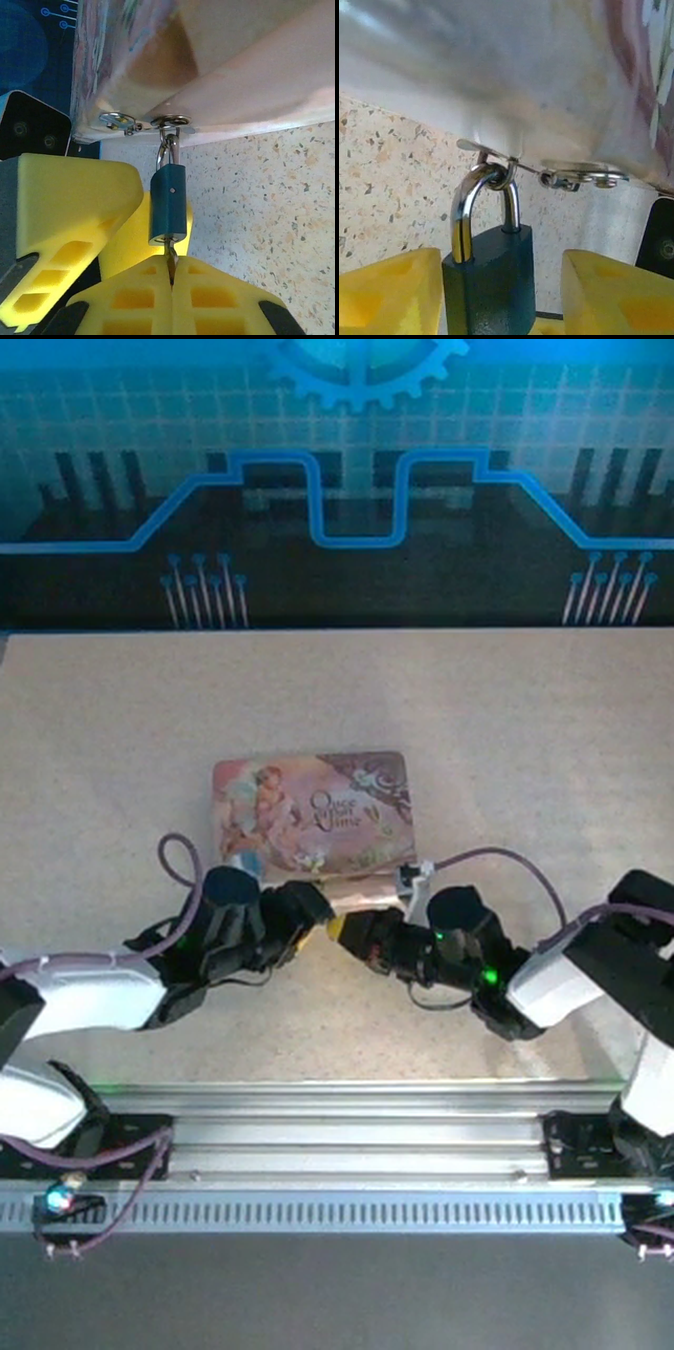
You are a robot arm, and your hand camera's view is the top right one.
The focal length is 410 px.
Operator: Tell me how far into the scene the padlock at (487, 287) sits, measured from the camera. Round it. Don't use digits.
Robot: nine centimetres
